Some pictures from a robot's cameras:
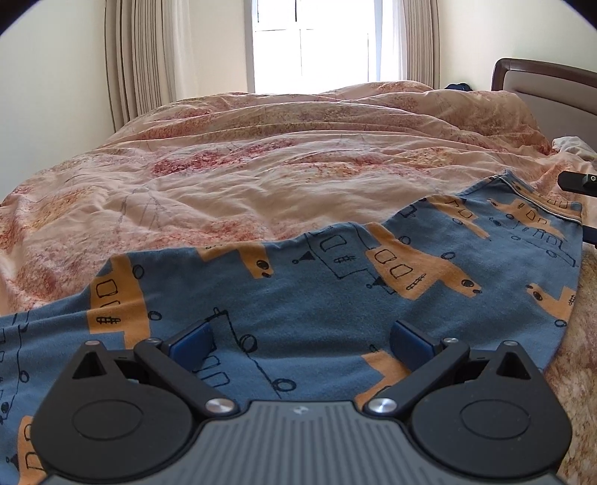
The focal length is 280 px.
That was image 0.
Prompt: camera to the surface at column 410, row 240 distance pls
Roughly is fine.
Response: Approximately 20 centimetres.

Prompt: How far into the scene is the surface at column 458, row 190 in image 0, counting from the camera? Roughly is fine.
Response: Looks like 28 centimetres.

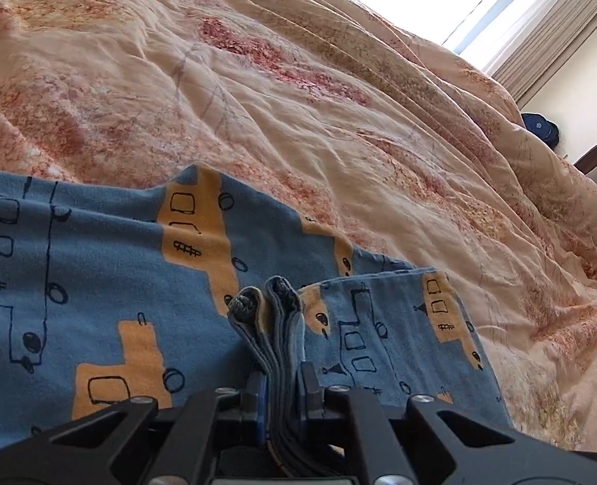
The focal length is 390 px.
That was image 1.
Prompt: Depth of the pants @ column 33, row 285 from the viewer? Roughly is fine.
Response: The camera is 13 centimetres from the pants @ column 33, row 285.

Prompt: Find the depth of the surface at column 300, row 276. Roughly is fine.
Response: The depth is 23 centimetres.

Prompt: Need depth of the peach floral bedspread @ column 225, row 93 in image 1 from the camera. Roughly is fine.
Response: The peach floral bedspread @ column 225, row 93 in image 1 sits about 31 centimetres away.

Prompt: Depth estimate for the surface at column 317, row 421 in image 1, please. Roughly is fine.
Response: 10 centimetres or so.

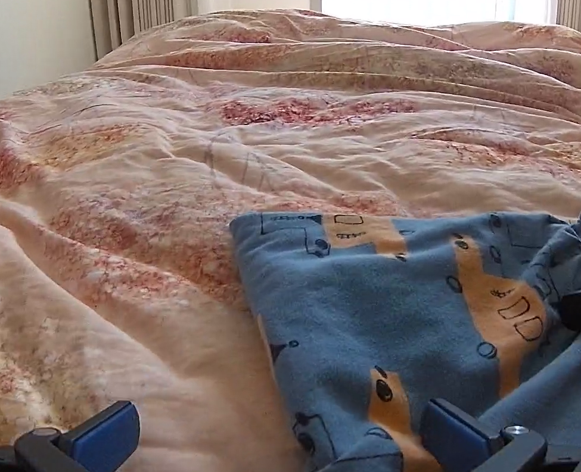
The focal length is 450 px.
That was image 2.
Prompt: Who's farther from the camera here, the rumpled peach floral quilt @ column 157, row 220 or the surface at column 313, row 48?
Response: The farther one is the surface at column 313, row 48.

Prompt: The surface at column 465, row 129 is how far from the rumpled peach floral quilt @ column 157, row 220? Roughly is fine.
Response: approx 34 centimetres

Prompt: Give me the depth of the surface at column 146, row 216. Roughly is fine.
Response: It's about 30 centimetres away.

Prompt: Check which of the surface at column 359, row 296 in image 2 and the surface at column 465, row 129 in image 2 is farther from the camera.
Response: The surface at column 465, row 129 in image 2.

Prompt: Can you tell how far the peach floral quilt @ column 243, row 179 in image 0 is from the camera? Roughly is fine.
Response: About 32 centimetres.

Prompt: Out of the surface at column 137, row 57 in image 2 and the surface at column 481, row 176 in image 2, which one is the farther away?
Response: Farther: the surface at column 137, row 57 in image 2

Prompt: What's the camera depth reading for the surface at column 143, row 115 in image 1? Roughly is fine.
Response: Its depth is about 23 centimetres.

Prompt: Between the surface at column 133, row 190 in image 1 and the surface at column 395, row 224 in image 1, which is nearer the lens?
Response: Closer: the surface at column 133, row 190 in image 1

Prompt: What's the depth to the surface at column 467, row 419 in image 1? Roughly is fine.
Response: Its depth is about 8 centimetres.

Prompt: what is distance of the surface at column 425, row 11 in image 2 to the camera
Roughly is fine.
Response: I'd say 283 centimetres.

